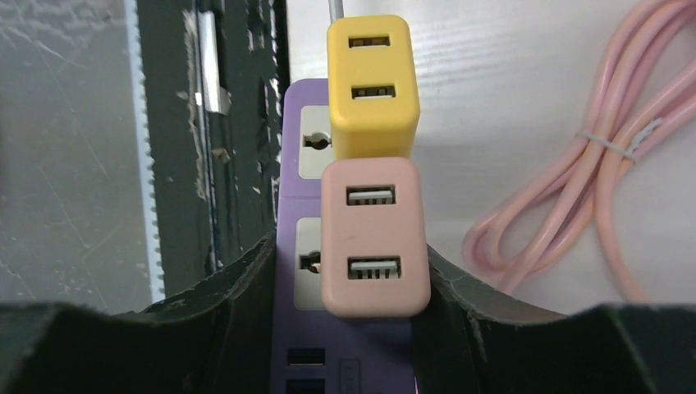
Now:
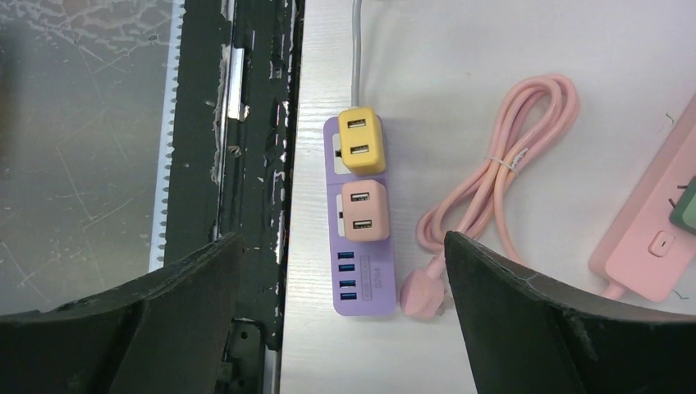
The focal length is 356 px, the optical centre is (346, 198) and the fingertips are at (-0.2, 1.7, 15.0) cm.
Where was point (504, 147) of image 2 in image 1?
[613, 118]
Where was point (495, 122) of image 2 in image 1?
[597, 75]
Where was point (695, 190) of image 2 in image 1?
out of view
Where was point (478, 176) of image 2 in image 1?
[566, 164]
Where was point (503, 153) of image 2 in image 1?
[611, 128]
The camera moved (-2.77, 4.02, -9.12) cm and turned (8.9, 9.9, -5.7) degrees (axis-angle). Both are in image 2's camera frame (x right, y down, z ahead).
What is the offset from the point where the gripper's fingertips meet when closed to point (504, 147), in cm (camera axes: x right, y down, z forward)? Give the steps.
Same point in image 1: (613, 118)
Lens distortion: small
Without the rotation = (613, 118) rotated by (-8.9, -9.9, 5.7) degrees = (527, 201)
Shift in y = 201 − 147 = 54 px
Pixels from centre = 201 − 198 = 3 px
Depth = (focal length × move down − pixels from centre × move ahead) / shift = (356 × 4.02 − 3 × (-9.12)) / 54 = (1431.12 − (-27.36)) / 54 = 1458.48 / 54 = 27.0 cm
Right of the camera = (x − centre x) × depth / focal length = (504 − 346) × 27.0 / 356 = 12.0 cm
Down from the camera = (y − centre y) × depth / focal length = (147 − 198) × 27.0 / 356 = -3.9 cm
From the fingertips = (right, down, depth) − fingertips = (12.0, -3.9, 27.0) − (-0.2, 1.7, 15.0) = (12.2, -5.6, 12.0) cm
Would closing now pinch that exact spot? no
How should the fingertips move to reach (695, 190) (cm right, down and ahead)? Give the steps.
Same point in image 1: out of view, so can't triangulate
Depth by eye ≈ 23.6 cm
Right of the camera ≈ 23.4 cm
Down from the camera ≈ -0.5 cm
From the fingertips = (right, down, depth) − fingertips = (23.4, -0.5, 23.6) − (-0.2, 1.7, 15.0) = (23.6, -2.2, 8.6) cm
Would closing now pinch that exact spot? no
